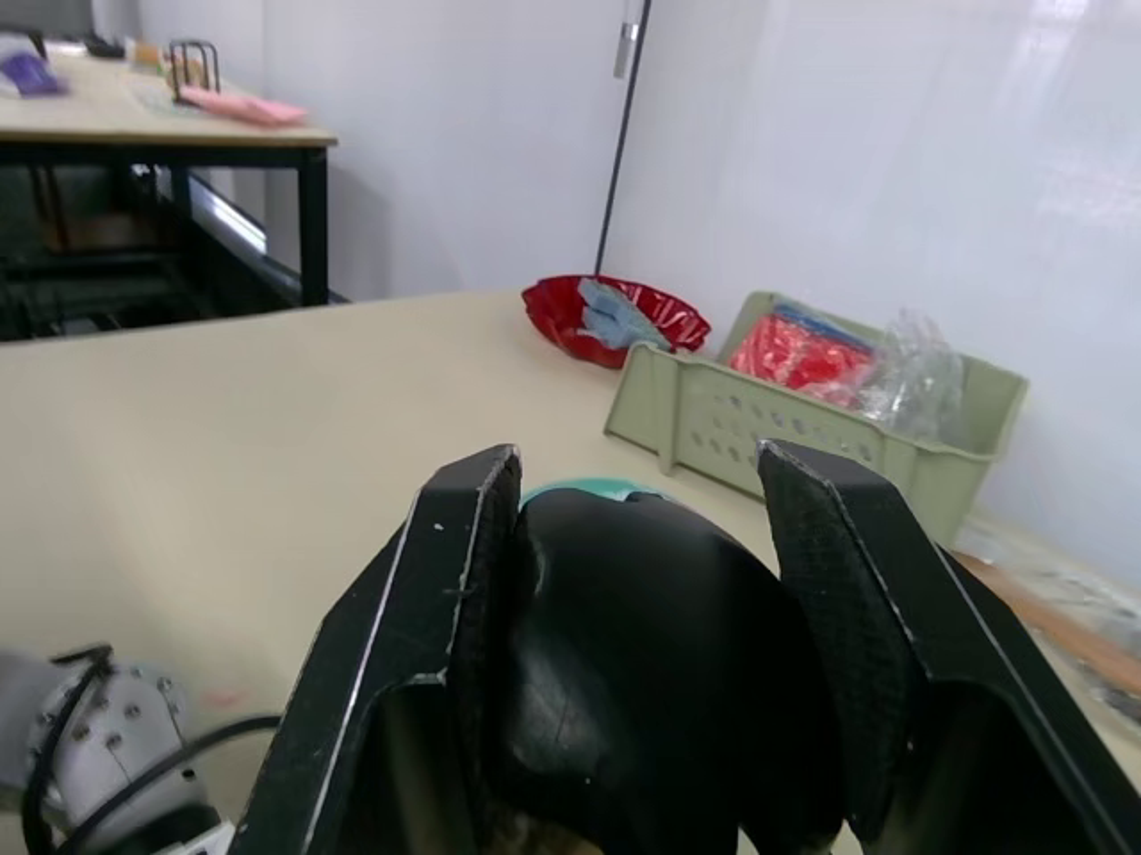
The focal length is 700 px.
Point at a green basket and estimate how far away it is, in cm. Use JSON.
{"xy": [687, 408], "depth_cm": 59.0}
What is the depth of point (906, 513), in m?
0.07
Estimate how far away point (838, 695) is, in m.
0.07
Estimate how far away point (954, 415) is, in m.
0.57
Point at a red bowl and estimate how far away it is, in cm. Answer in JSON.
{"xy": [557, 303], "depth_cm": 87.2}
